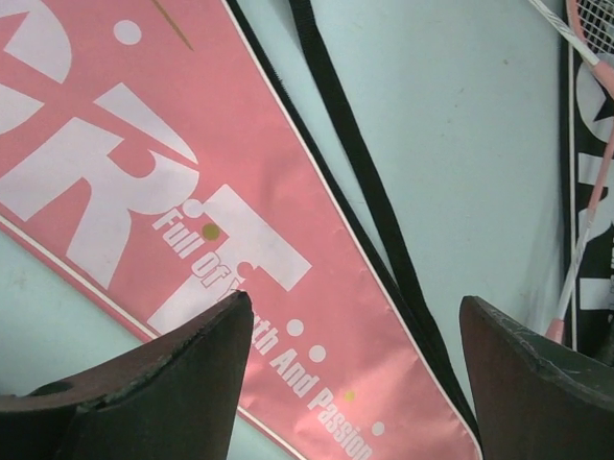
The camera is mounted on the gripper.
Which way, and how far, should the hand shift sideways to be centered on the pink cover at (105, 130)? 15.4 cm left.
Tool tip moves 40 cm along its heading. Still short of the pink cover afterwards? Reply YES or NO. NO.
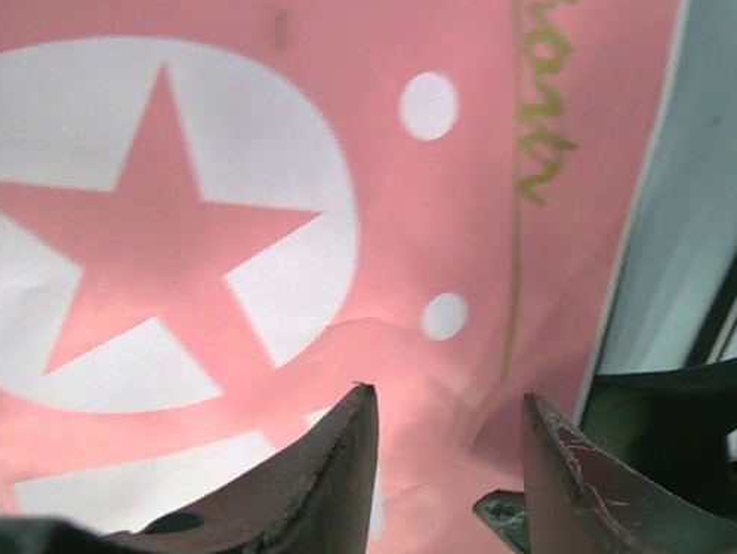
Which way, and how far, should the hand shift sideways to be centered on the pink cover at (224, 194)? 5.6 cm left.
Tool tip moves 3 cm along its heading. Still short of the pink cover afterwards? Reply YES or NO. YES.
